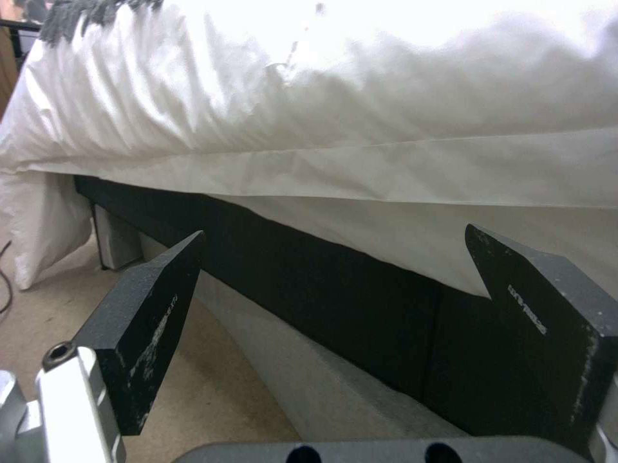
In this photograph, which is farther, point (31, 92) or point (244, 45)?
point (31, 92)

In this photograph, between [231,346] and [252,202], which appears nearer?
[252,202]

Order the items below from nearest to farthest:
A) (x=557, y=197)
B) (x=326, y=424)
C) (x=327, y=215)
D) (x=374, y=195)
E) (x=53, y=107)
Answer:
(x=557, y=197)
(x=374, y=195)
(x=327, y=215)
(x=326, y=424)
(x=53, y=107)

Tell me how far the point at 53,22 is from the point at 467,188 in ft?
2.74

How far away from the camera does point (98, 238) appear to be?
0.91 metres

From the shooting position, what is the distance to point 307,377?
1.788 ft

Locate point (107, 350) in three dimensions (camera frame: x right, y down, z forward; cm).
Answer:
(-4.7, 2.1, 7.2)

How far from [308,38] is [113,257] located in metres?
0.89

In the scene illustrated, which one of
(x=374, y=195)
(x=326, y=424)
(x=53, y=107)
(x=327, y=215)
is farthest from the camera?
(x=53, y=107)

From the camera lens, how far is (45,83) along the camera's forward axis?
2.213 feet

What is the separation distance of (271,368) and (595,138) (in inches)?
22.08

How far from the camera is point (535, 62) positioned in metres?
0.20

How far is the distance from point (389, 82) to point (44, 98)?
2.651 ft

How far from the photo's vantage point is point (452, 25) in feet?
0.72

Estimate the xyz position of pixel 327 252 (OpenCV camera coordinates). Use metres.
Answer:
(0.023, 0.021, 0.428)

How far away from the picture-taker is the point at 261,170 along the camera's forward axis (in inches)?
14.76

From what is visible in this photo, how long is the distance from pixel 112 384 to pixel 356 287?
0.36 m

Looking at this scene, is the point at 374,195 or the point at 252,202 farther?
the point at 252,202

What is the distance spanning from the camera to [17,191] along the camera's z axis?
0.81 m

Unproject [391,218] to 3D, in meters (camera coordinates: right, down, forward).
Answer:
(0.088, -0.011, 0.342)

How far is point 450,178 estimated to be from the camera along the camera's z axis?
0.25 meters

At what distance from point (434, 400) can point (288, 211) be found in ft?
0.86

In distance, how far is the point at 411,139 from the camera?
10.16 inches
